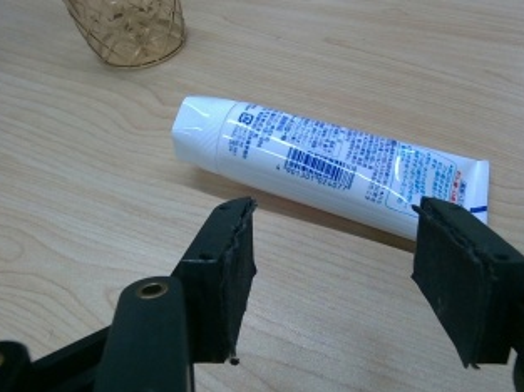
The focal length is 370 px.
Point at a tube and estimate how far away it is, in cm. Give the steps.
Pixel: (327, 159)
Opposite edges: (171, 131), (488, 210)
Apparent size = √((488 − 171)² + (210 − 131)²) = 327 px
Actual size ≈ 15.6 cm
Distance = focal length × actual size / apparent size = 370 × 15.6 / 327 = 17.7 cm
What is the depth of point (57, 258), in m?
0.174
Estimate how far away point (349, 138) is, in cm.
17.2
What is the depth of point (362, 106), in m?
0.230
